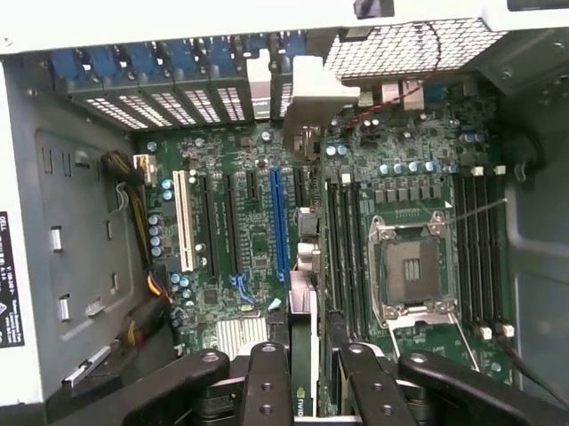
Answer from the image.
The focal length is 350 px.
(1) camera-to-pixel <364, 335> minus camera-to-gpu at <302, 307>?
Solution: That's about 17.0 cm.
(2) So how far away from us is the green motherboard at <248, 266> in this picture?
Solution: Somewhere near 31.0 cm.
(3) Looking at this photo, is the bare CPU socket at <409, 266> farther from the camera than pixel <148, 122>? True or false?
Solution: True.
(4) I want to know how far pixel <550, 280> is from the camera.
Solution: The camera is 27.4 cm from pixel <550, 280>.
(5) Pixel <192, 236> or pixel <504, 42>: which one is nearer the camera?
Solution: Pretty sure it's pixel <504, 42>.
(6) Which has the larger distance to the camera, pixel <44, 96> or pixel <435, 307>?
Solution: The more distant is pixel <435, 307>.
